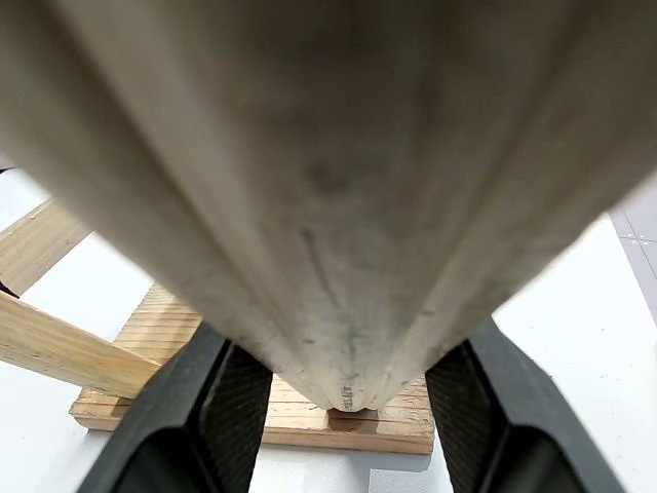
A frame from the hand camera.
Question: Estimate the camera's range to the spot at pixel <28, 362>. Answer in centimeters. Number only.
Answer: 12.6

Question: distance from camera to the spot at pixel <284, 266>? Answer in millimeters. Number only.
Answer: 48

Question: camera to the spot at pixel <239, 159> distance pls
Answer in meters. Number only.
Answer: 0.036

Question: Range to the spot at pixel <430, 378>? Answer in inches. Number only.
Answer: 3.1

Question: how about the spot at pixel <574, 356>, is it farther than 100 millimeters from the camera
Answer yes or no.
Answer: Yes.

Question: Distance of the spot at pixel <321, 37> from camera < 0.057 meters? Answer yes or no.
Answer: Yes.

